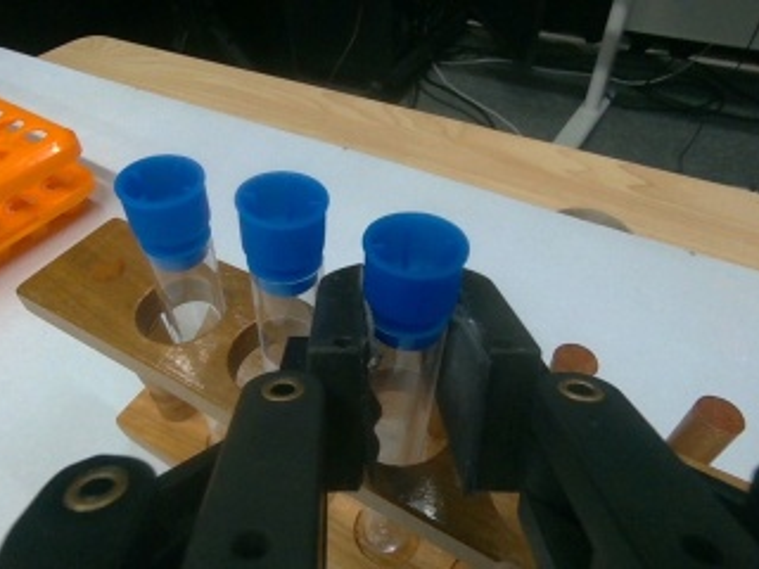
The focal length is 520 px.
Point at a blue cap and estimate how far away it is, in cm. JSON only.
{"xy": [283, 200], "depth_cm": 8.0}
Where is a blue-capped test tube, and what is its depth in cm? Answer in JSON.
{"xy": [160, 190], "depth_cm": 9.5}
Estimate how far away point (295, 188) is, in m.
0.078
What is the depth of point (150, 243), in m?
0.098
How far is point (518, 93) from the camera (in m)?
1.676
